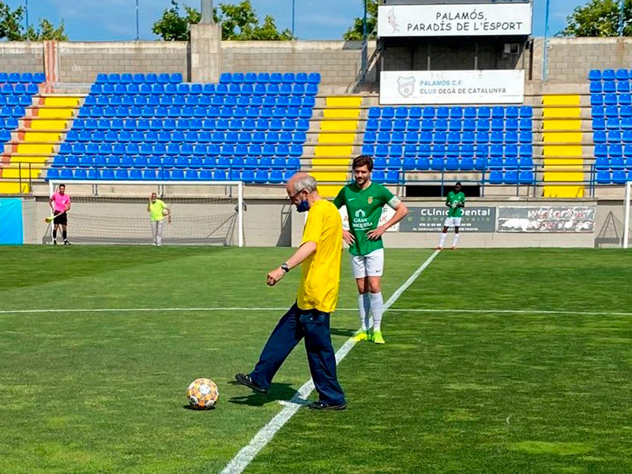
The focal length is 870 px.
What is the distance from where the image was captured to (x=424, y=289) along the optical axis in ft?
54.4

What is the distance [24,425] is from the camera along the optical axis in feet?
22.8

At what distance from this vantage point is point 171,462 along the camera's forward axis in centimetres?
594

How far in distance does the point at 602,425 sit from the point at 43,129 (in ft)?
114

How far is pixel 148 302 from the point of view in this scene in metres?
14.6

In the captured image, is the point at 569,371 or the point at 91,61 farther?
the point at 91,61

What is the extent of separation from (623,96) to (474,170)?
9.06 meters

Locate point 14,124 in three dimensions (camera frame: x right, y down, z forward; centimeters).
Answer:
(-1329, -496, 3847)

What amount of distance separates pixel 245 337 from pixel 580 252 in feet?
57.0

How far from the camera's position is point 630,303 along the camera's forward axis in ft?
47.7

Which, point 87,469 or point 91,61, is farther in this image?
point 91,61

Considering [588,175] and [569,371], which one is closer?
[569,371]

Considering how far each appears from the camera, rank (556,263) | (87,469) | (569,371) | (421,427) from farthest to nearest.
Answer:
(556,263) > (569,371) > (421,427) > (87,469)

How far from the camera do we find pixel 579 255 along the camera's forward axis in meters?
24.9

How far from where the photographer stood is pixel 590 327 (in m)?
12.0

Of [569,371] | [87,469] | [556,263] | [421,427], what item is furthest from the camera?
[556,263]

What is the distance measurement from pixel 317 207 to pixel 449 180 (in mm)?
25997

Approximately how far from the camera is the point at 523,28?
3612 cm

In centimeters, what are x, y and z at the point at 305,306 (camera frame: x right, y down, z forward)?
(-9, 57, 715)

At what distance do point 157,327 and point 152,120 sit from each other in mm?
26895

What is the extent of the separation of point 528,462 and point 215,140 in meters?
31.4

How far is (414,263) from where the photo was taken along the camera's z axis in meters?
22.5

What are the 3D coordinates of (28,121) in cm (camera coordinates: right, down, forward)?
(-1274, -514, 3872)
